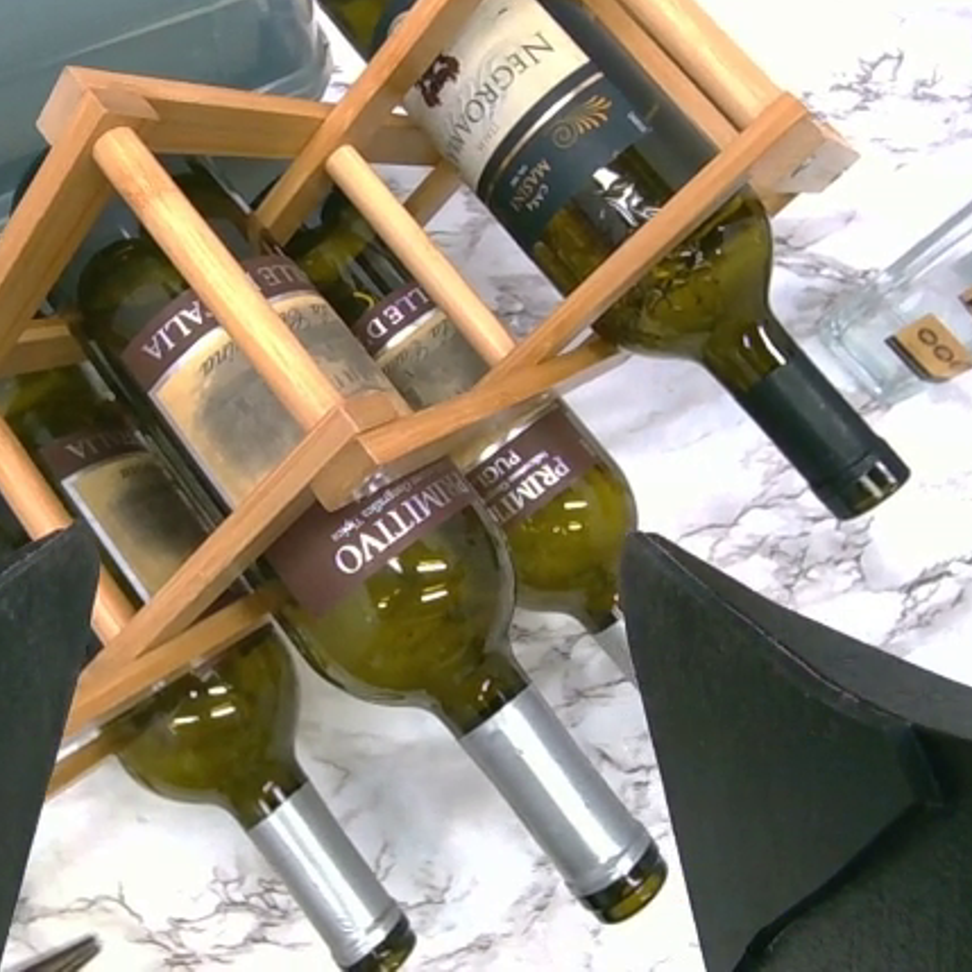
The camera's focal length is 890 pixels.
Depth-wise, along the approach, the slat at pixel x=64, y=200 lies in front of the fingers by 117 mm.
Depth-wise, along the approach, the wine rack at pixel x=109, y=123 lies in front of the fingers by 121 mm.
Depth-wise, along the approach, the wine bottle at pixel x=211, y=739 lies in front of the fingers by 36 mm.
The arm's lateral step to align the jaws with the slat at pixel x=64, y=200 is 81 mm to the left.
